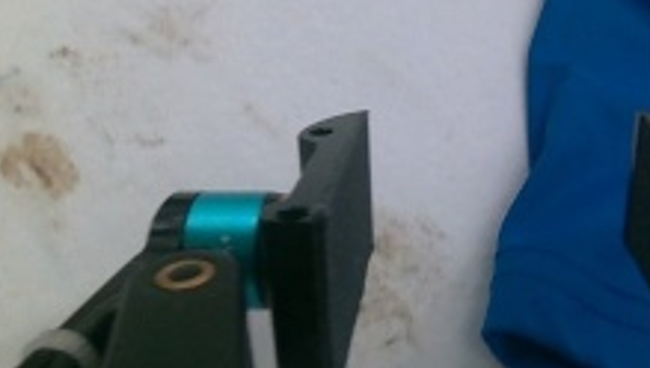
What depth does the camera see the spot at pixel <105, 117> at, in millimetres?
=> 143 millimetres
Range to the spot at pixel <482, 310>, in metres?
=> 0.128 metres
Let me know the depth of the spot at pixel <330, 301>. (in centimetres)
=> 7.8 centimetres
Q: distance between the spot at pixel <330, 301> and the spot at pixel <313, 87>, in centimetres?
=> 8.4 centimetres
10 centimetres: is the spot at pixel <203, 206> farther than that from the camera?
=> no
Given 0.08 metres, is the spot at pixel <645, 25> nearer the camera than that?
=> no
